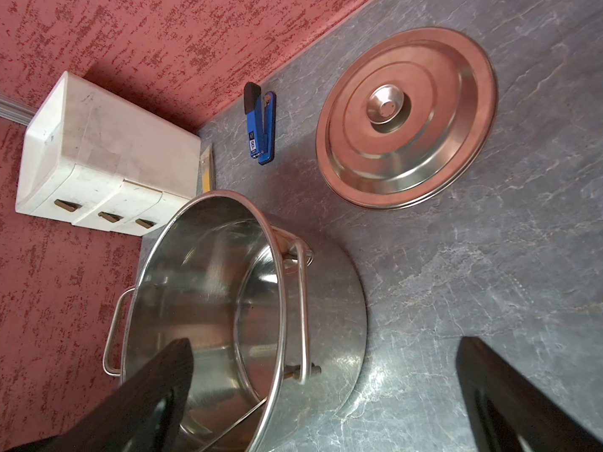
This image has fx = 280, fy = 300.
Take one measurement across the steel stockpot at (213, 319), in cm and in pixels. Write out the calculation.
Real size ≈ 29.2 cm
Opposite edges: (141, 273), (343, 403)
Size in the image = sqrt((343 - 141)^2 + (403 - 273)^2) = 240 px
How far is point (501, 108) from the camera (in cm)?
33.1
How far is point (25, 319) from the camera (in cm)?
59.7
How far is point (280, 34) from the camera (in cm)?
58.8
